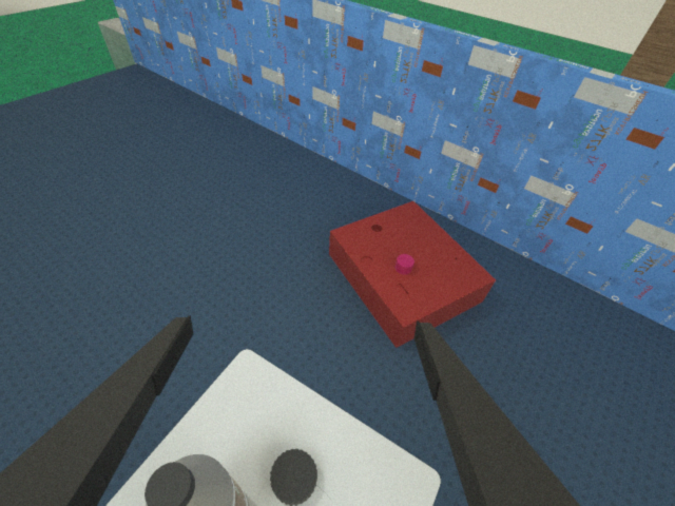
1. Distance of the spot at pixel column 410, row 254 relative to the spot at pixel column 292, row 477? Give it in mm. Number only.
344
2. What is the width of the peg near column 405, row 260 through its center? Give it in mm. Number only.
26
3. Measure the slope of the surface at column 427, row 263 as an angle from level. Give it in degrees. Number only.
0
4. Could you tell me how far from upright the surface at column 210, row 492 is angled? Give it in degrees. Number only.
28
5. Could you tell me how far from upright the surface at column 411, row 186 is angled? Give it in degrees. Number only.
0
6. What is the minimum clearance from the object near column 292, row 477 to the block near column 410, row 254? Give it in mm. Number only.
188
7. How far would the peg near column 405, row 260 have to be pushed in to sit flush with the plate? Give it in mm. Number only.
18
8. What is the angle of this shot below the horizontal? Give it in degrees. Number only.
48
